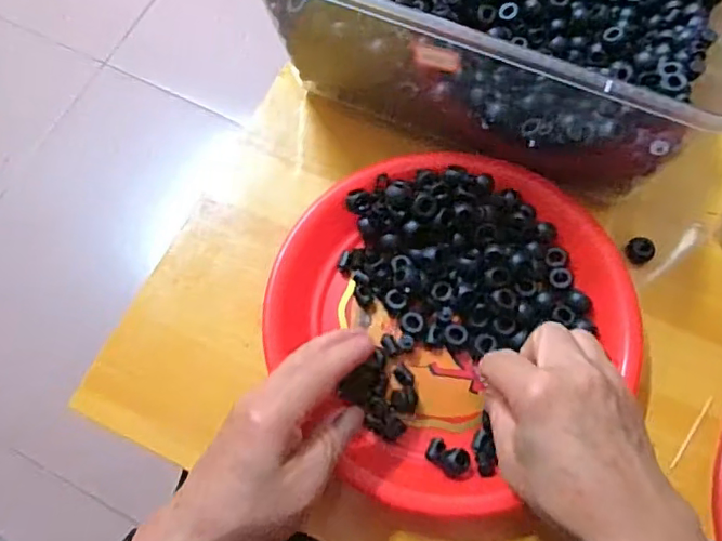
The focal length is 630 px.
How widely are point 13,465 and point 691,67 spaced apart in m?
1.11

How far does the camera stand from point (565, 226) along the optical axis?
1.391 ft

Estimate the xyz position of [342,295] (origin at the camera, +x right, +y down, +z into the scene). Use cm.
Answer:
(-1.3, 1.7, 43.0)

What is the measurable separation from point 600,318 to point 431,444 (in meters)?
0.13

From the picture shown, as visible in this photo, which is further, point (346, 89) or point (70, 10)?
point (70, 10)

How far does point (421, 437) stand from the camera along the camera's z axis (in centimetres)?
39.5

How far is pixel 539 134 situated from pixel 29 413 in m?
1.00

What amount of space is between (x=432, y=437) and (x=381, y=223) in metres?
0.14

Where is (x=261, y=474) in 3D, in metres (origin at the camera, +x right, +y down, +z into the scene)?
(-0.048, 0.097, 0.303)

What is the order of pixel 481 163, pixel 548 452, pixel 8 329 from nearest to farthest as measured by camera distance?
pixel 548 452, pixel 481 163, pixel 8 329

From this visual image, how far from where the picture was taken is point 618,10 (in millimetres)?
481

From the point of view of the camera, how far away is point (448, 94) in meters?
0.42

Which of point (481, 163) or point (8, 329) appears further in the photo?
point (8, 329)

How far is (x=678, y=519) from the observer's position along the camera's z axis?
28.6 centimetres

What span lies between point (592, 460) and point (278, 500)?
0.485 feet

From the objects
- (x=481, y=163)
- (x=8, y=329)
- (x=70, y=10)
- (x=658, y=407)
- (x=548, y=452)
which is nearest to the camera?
(x=548, y=452)

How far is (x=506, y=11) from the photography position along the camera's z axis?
1.589 ft

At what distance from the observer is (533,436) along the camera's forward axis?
11.82 inches

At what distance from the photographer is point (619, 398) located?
12.34 inches

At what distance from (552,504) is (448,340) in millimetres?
135

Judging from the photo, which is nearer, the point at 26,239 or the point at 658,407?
the point at 658,407

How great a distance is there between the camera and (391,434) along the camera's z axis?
39.2cm

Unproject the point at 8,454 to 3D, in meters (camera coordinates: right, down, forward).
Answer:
(-0.582, 0.304, 1.045)
